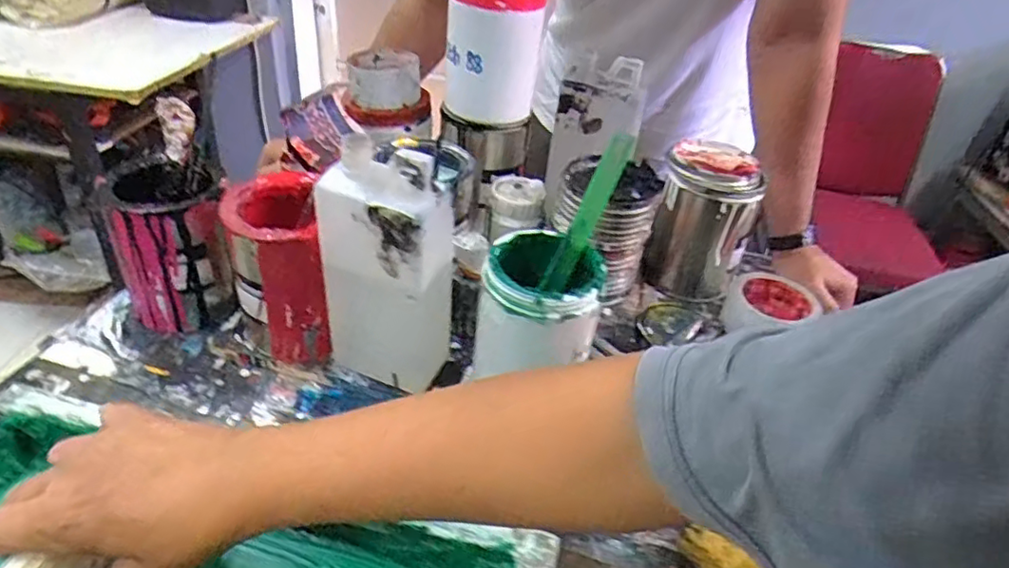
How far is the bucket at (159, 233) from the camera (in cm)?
61.2
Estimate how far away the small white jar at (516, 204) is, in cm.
69.1
